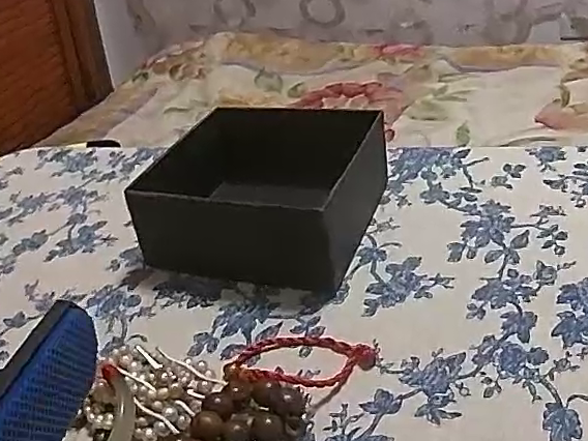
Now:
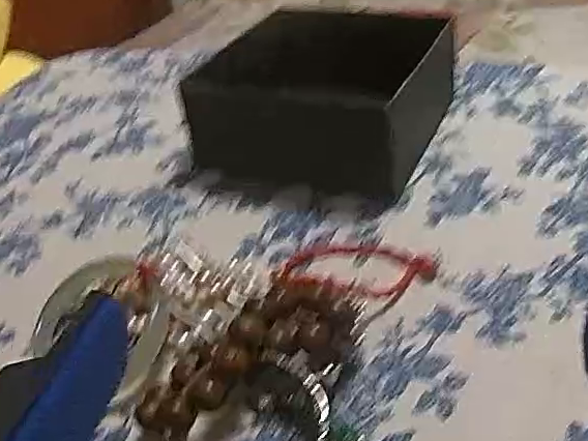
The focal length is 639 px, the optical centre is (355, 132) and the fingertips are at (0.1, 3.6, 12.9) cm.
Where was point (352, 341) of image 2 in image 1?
[302, 428]
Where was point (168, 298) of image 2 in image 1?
[132, 395]
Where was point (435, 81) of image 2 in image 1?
[366, 177]
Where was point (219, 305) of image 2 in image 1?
[180, 400]
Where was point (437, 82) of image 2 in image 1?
[368, 177]
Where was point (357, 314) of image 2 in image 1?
[305, 402]
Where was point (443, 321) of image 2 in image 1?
[384, 404]
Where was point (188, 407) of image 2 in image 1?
out of view
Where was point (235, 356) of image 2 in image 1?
out of view
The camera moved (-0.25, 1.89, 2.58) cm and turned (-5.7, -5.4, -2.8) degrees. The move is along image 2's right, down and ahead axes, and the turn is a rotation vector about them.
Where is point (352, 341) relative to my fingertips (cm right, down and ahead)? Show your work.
Same point in image 1: (302, 428)
Lens distortion: too large to triangulate
Estimated depth ≈ 23.4 cm
Right of the camera ≈ -0.1 cm
Down from the camera ≈ 7.9 cm
Offset = (right, down, depth) - fingertips = (-0.1, 7.9, 23.4) - (0.1, 3.6, 12.9) = (-0.2, 4.3, 10.5) cm
Between the fingers? no
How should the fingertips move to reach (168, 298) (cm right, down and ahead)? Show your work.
Same point in image 1: (132, 395)
Lens distortion: too large to triangulate
Estimated depth ≈ 26.0 cm
Right of the camera ≈ -8.1 cm
Down from the camera ≈ 7.1 cm
Offset = (right, down, depth) - fingertips = (-8.1, 7.1, 26.0) - (0.1, 3.6, 12.9) = (-8.2, 3.5, 13.1) cm
Between the fingers? no
